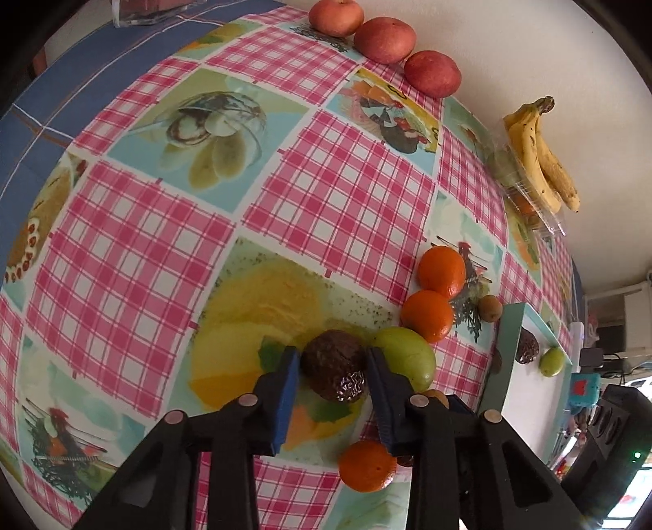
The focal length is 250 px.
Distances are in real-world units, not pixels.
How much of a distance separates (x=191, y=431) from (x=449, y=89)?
1.314ft

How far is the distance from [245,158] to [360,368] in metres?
0.147

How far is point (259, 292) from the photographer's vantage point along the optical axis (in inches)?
5.36

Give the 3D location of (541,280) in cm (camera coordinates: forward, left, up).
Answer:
(27.8, -32.0, 1.0)

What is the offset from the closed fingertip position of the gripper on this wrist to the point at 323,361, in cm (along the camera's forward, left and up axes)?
(-0.8, 0.3, -0.3)

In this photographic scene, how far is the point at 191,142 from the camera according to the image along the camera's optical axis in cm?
12.9

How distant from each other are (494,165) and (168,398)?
40.6cm

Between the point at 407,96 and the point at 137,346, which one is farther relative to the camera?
the point at 407,96

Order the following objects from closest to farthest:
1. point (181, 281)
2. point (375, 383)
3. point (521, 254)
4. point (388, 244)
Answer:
point (375, 383) < point (181, 281) < point (388, 244) < point (521, 254)

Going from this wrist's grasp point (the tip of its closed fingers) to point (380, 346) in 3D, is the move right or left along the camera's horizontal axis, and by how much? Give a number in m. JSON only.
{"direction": "right", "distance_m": 0.028}

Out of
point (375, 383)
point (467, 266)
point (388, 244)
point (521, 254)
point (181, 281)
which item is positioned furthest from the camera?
point (521, 254)

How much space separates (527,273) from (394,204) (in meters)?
0.228

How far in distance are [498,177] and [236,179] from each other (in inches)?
12.78

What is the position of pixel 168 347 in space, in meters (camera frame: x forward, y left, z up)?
(0.111, 0.087, -0.033)

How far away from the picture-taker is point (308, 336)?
14.4 centimetres

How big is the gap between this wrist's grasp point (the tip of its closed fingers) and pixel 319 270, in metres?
0.050

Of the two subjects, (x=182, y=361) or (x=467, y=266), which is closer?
(x=182, y=361)

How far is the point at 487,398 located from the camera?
0.617ft

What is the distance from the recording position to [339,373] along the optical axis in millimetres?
121

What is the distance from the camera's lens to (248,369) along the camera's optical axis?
0.418 feet

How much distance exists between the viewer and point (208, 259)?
0.417 ft

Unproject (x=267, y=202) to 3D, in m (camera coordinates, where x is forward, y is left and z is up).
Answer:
(0.145, 0.039, 0.052)

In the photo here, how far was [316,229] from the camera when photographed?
0.156 meters

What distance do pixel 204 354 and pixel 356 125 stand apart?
205 mm

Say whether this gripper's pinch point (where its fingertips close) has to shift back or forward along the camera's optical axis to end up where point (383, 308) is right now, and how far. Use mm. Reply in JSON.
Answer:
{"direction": "forward", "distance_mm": 36}

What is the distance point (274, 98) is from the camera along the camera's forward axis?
15.5cm

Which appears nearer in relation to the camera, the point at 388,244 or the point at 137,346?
the point at 137,346
